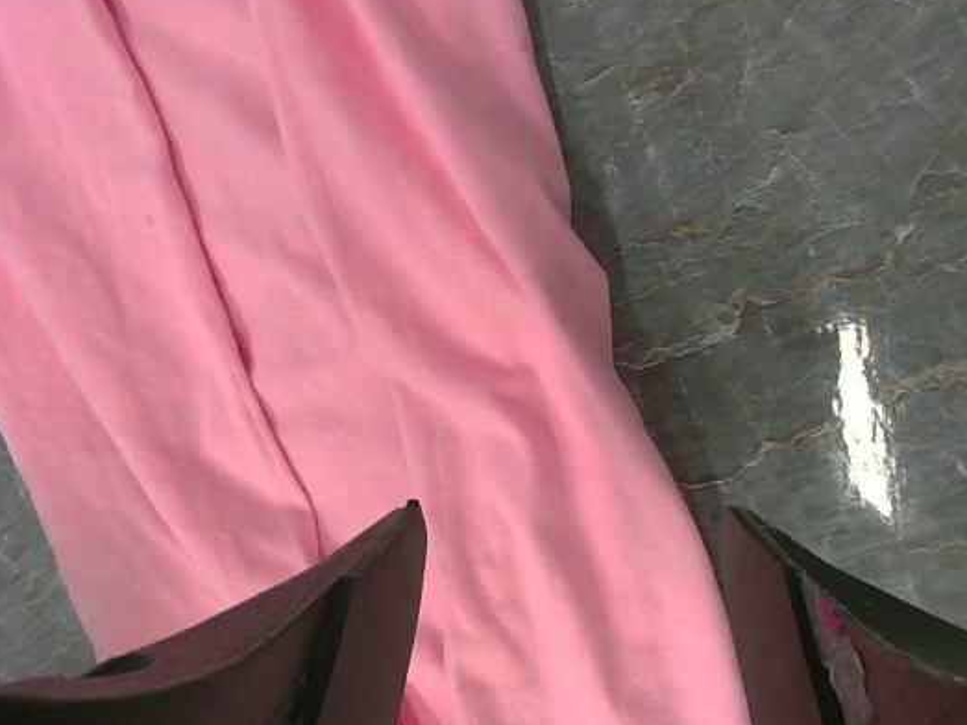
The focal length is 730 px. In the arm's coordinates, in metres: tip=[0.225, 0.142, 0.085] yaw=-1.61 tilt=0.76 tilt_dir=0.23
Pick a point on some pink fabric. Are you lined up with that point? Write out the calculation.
Pink fabric: pixel (298, 293)
Spot straight below the gripper: (625, 466)
Gap right in the picture ≈ -0.103 m
Gap up in the picture ≈ 0.050 m
Picture right, in the arm's axes = (cos(yaw), sin(yaw)) = (cos(-1.61), sin(-1.61)) = (-0.039, -0.999)
Picture up, in the arm's axes = (-sin(yaw), cos(yaw)) = (0.999, -0.039)
Move = gap right * picture right + gap up * picture up = -0.103 * (-0.039, -0.999) + 0.050 * (0.999, -0.039) = (0.054, 0.101) m
Goal = tip + move = (0.225, 0.142) + (0.054, 0.101) = (0.279, 0.243) m
Length of the move = sqrt(0.054^2 + 0.101^2) = 0.115 m
Lined up (within 0.02 m)? 0.115 >= 0.02, so no
